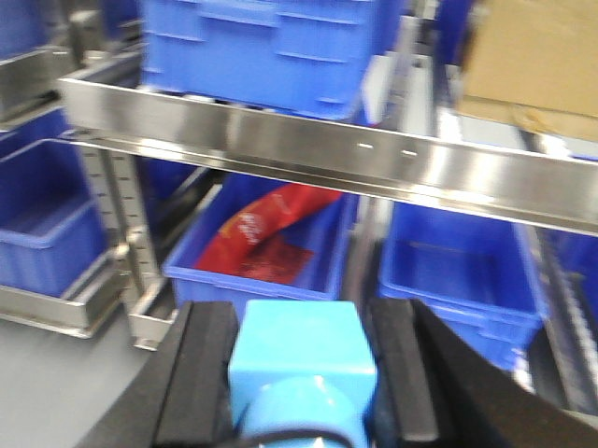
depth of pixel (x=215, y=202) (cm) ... 124.2
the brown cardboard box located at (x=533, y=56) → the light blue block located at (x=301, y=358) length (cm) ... 66.7
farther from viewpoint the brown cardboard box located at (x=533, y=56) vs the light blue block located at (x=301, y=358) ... brown cardboard box
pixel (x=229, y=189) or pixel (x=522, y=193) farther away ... pixel (x=229, y=189)
